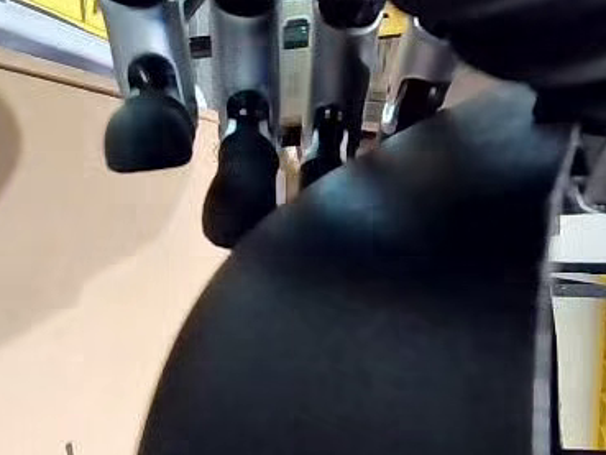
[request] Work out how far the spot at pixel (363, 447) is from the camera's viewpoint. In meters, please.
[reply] 0.047m
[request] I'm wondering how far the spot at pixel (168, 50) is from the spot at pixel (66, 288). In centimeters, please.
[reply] 23.0cm
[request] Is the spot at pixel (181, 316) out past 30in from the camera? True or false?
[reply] false
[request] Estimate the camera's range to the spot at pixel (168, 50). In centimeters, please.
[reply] 12.8cm
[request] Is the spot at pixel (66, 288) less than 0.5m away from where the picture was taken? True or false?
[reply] true
